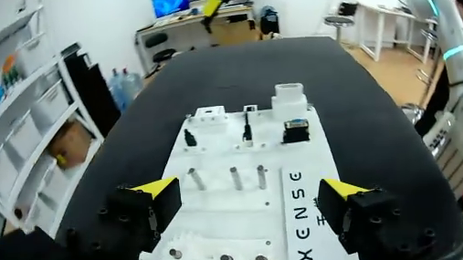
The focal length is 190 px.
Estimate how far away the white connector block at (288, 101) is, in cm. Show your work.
Actual span ≈ 6.3 cm
Opposite edges: (271, 103), (307, 100)
Span in pixels = √((307 − 271)² + (103 − 100)²) = 36 px
Depth = focal length × actual span ÷ span in pixels = 190 × 6.3 ÷ 36 = 33.2 cm
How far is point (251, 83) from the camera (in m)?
0.477
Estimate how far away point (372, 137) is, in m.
0.271
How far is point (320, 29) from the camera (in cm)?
273.0
